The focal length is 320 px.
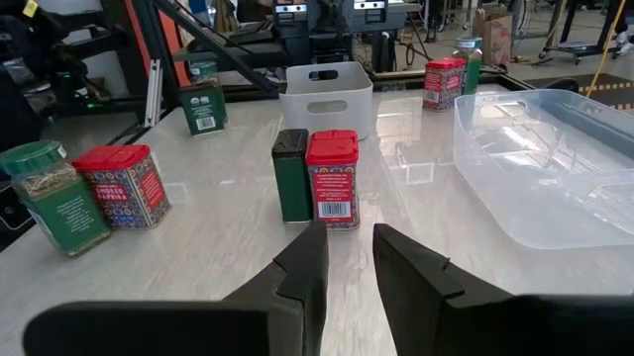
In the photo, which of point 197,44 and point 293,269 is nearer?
point 293,269

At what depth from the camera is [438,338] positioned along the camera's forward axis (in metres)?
0.060

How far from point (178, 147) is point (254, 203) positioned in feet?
0.793

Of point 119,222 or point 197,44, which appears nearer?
point 119,222

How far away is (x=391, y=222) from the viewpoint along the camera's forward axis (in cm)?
32.6

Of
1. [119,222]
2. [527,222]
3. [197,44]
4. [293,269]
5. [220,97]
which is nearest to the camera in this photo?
[293,269]

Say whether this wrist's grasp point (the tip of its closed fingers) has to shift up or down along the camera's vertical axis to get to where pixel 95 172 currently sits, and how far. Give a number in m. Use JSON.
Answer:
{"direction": "up", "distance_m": 0.026}

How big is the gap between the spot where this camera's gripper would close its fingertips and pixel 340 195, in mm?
193

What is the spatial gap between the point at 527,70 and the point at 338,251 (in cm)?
403.7

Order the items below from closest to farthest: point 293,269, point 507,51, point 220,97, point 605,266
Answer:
point 293,269, point 605,266, point 220,97, point 507,51

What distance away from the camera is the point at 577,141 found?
44.1 cm

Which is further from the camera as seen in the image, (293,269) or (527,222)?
(527,222)

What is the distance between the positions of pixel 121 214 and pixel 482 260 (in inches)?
13.86

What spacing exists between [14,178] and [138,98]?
61.4 centimetres

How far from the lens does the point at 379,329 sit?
0.741 ft

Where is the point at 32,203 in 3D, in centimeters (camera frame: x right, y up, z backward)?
(-24.7, -2.0, -27.1)

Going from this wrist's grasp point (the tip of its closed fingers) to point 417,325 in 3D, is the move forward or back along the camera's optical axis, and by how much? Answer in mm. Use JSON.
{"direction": "back", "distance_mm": 40}

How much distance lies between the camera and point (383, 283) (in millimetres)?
92

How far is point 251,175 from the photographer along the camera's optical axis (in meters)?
0.431

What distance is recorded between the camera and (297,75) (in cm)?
62.1

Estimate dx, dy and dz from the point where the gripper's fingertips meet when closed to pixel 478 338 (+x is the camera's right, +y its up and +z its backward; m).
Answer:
(0.013, -0.005, 0.062)

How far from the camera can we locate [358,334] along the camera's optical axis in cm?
22.3

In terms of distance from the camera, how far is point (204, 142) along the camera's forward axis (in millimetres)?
541

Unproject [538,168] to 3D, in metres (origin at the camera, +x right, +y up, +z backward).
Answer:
(0.266, 0.014, -0.391)

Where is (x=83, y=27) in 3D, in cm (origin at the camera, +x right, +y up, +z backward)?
(-61.3, 39.5, -81.8)

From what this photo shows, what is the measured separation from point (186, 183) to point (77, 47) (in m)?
0.614

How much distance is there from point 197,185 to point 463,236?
1.052 ft
